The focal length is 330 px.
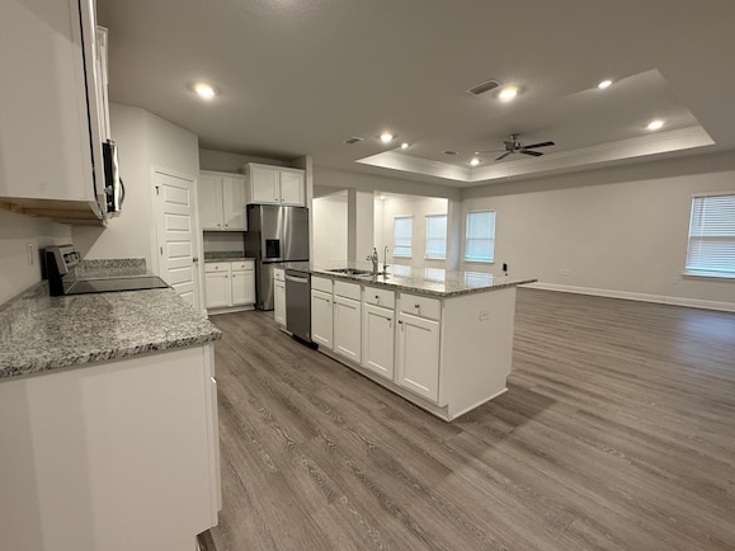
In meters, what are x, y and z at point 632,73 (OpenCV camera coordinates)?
(2.21, -1.70, 2.88)

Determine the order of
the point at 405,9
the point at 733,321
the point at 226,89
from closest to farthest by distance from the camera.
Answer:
the point at 405,9, the point at 226,89, the point at 733,321

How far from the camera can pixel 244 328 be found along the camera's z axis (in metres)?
4.47

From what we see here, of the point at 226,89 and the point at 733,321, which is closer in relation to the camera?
the point at 226,89

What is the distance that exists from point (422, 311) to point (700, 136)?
5.97 meters

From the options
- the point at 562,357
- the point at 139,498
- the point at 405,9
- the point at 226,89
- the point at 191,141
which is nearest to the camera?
the point at 139,498

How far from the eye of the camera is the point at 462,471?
1.85 meters

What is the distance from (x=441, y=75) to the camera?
289cm

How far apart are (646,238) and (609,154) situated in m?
1.76

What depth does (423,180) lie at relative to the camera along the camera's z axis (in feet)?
26.9

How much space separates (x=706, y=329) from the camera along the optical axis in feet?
15.4

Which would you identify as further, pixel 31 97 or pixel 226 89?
pixel 226 89

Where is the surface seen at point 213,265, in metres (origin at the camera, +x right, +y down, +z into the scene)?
(-2.42, -0.15, 5.10)

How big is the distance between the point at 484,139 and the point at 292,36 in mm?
4051

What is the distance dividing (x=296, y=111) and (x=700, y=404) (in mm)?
4456

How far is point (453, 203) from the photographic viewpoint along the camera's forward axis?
944 cm

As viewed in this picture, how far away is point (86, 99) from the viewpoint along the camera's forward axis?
960 mm

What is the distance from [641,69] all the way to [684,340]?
323cm

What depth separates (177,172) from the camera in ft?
13.4

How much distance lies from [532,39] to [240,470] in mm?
3341

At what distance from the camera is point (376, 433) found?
2169 mm

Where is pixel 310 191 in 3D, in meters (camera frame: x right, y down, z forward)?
(-1.03, -1.50, 5.85)
